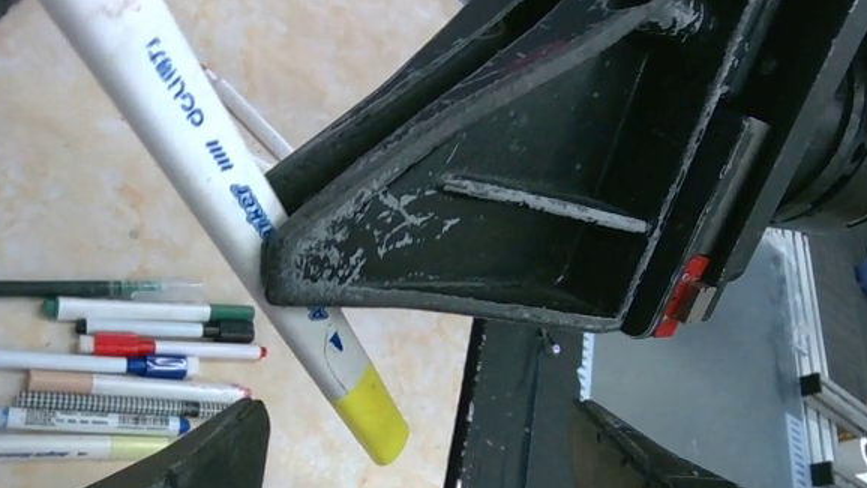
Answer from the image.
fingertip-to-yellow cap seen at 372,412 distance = 10 mm
